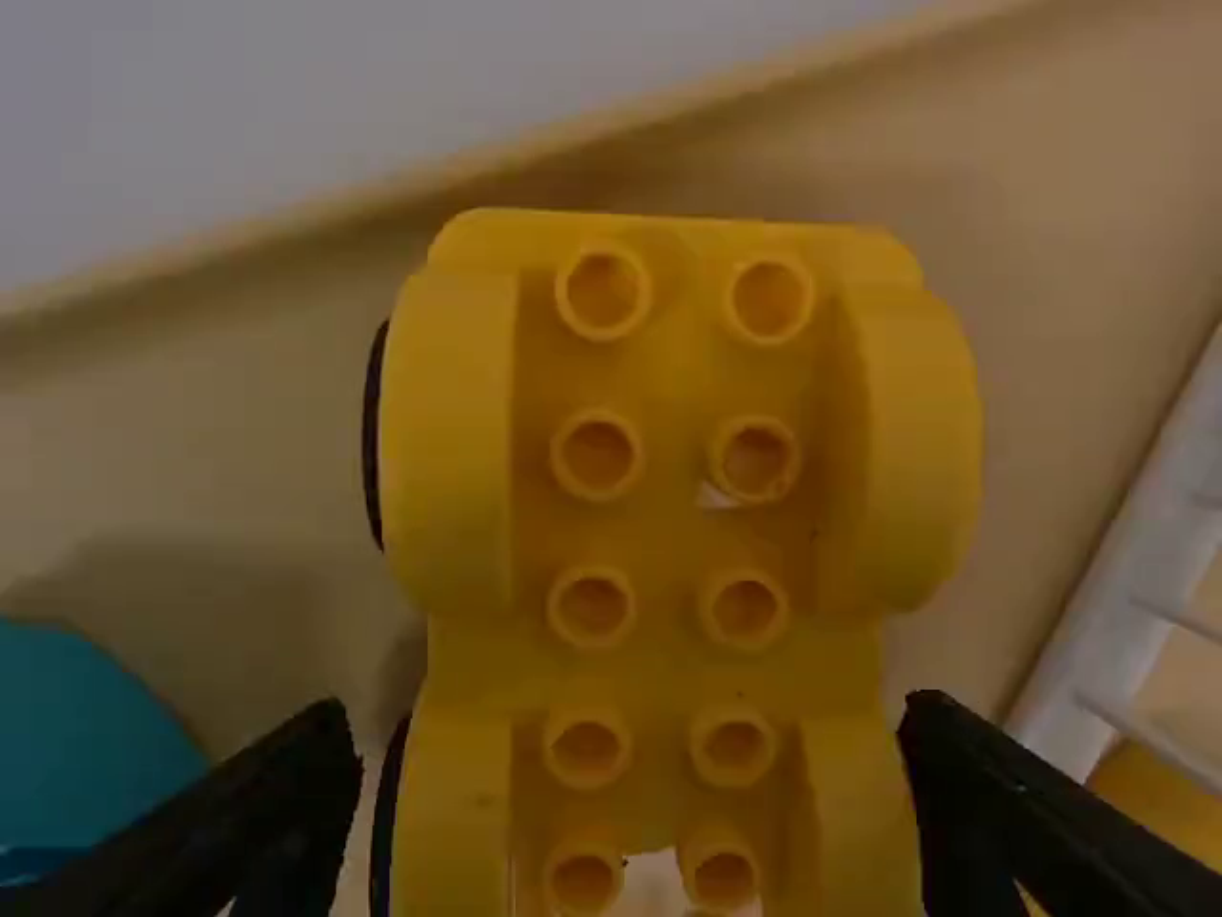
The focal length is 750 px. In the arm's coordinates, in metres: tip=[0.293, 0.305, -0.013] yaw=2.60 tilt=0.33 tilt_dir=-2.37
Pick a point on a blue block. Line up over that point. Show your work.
Blue block: at (77, 747)
Going straight down, the gripper lands at: (631, 736)
Gap right in the picture ≈ -0.064 m
Gap up in the picture ≈ 0.004 m
Picture right, in the arm's axes = (cos(yaw), sin(yaw)) = (cos(2.60), sin(2.60)) = (-0.857, 0.516)
Picture up, in the arm's axes = (-sin(yaw), cos(yaw)) = (-0.516, -0.857)
Move = gap right * picture right + gap up * picture up = -0.064 * (-0.857, 0.516) + 0.004 * (-0.516, -0.857) = (0.053, -0.036) m
Goal = tip + move = (0.293, 0.305) + (0.053, -0.036) = (0.346, 0.269) m
Distance to move = sqrt(0.053^2 + (-0.036)^2) = 0.064 m
Lined up to begin with (within 0.02 m)? 0.064 >= 0.02, so no
